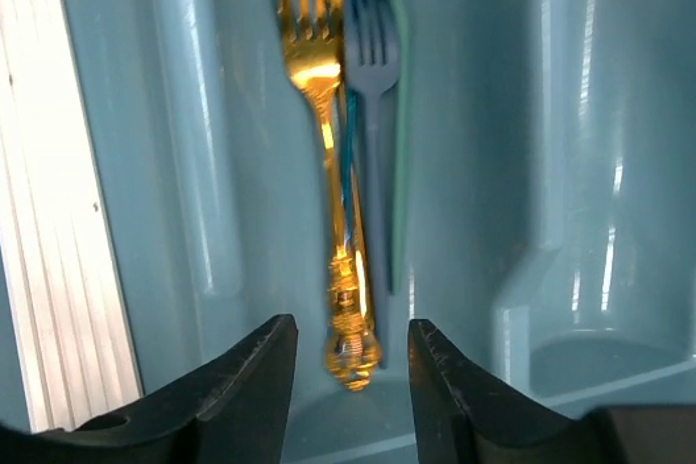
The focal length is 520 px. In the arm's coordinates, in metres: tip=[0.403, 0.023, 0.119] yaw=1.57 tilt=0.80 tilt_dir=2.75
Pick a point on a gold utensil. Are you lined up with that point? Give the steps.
Gold utensil: pixel (313, 36)
Going straight down, the gripper lands at: (285, 278)
Error right in the picture ≈ 0.011 m
Error up in the picture ≈ 0.102 m
Picture right, in the arm's axes = (cos(yaw), sin(yaw)) = (cos(1.57), sin(1.57)) = (0.001, 1.000)
Picture up, in the arm's axes = (-sin(yaw), cos(yaw)) = (-1.000, 0.001)
Move = error right · picture right + error up · picture up = 0.011 · (0.001, 1.000) + 0.102 · (-1.000, 0.001) = (-0.102, 0.011) m
New position = tip + move = (0.403, 0.023) + (-0.102, 0.011) = (0.301, 0.034) m
Distance to move = √((-0.102)² + 0.011²) = 0.103 m
Lined up (within 0.02 m)? 0.103 ≥ 0.02, so no
